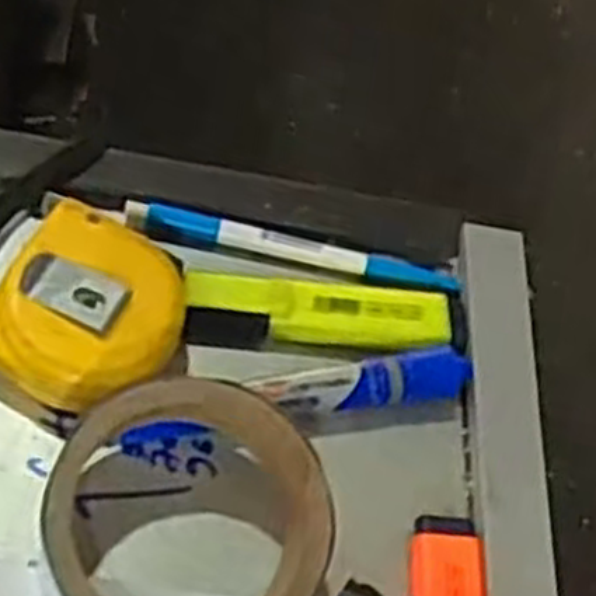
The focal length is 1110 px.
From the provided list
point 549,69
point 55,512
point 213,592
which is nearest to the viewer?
point 55,512

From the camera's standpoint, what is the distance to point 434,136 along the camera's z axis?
1712mm

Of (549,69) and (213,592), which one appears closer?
(213,592)

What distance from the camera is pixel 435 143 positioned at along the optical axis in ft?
5.591

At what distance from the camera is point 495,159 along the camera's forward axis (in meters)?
1.664

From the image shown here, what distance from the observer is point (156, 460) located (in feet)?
1.314

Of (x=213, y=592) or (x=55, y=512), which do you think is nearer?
(x=55, y=512)

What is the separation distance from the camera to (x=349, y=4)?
2037 mm

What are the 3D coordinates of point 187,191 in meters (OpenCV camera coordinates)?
(-0.045, -0.044, 0.457)

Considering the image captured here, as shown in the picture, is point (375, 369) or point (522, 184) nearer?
point (375, 369)

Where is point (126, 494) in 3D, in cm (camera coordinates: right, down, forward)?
(-6.0, 6.9, 39.3)

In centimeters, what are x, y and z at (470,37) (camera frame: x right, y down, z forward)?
(32.1, -48.5, 206.5)

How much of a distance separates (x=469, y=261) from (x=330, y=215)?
62 mm

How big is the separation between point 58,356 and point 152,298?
39mm

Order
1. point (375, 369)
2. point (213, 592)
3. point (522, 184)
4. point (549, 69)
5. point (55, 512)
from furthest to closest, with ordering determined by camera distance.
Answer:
point (549, 69) → point (522, 184) → point (375, 369) → point (213, 592) → point (55, 512)

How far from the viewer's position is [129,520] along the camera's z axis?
38.8 cm

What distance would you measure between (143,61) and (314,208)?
1.372 meters

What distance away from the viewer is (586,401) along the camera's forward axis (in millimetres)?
1457

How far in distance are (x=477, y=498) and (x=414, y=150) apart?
4.342 ft

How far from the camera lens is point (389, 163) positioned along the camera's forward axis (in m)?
1.716

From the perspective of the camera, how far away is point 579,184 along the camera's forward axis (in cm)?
159.2

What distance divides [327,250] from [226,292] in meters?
0.054

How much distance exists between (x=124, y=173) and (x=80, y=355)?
96 millimetres
